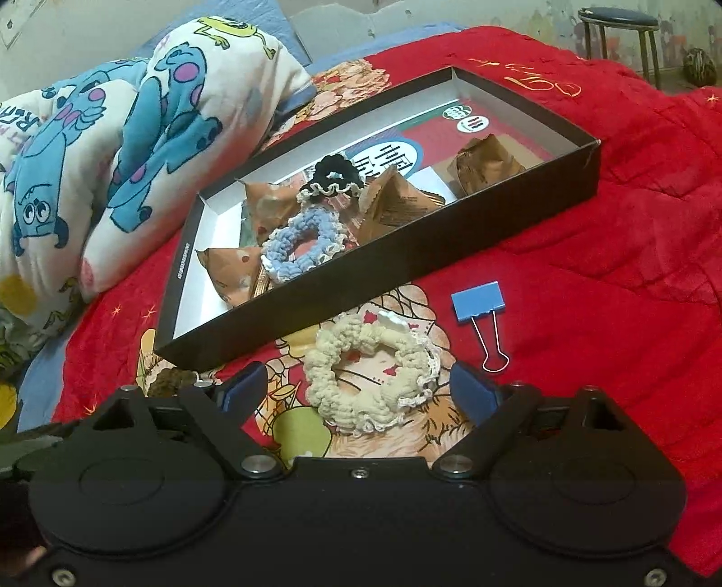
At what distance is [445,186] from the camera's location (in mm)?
223

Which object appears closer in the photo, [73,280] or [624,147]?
[624,147]

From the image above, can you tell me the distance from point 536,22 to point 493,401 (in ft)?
4.578

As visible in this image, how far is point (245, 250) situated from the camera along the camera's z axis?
228 mm

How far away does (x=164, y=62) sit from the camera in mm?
317

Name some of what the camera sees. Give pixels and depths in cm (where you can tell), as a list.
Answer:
- rolled white quilt [113,149]: 34.3 cm
- red cartoon-print blanket [608,235]: 15.0 cm
- black box [451,235]: 17.2 cm
- dark-topped stool [618,22]
- cream scrunchie [370,375]: 16.7 cm
- blue binder clip [478,307]: 15.8 cm

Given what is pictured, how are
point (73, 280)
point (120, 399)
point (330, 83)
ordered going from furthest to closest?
point (330, 83), point (73, 280), point (120, 399)

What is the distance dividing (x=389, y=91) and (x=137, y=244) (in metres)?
0.356

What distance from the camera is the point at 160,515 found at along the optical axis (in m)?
0.036

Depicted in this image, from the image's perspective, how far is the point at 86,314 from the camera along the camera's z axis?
1.170 ft

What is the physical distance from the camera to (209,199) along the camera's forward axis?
0.339 metres

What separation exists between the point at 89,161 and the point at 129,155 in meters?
0.068

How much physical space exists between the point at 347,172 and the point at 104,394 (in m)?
0.306

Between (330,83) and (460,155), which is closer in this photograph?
(460,155)

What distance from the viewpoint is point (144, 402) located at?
7.3 cm

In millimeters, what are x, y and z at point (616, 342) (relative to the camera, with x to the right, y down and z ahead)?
(118, 27, 119)

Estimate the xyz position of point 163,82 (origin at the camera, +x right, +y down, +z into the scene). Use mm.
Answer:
(-245, -251, 311)

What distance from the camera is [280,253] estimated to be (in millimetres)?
234
